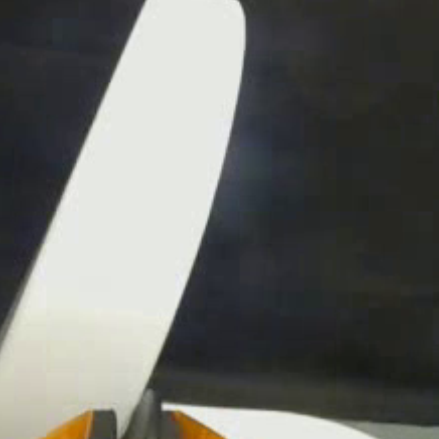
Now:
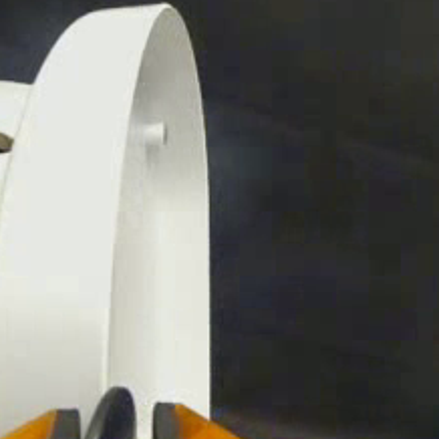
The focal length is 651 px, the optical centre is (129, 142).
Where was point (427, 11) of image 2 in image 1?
out of view
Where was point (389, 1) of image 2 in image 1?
out of view
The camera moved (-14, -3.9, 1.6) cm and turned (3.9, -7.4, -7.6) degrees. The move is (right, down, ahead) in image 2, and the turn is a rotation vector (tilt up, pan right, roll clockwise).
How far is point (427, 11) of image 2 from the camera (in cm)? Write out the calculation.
In image 1: out of view, so can't triangulate
Estimated depth ≈ 92.5 cm
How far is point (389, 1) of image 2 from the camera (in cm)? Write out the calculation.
In image 1: out of view, so can't triangulate
Estimated depth ≈ 93.6 cm
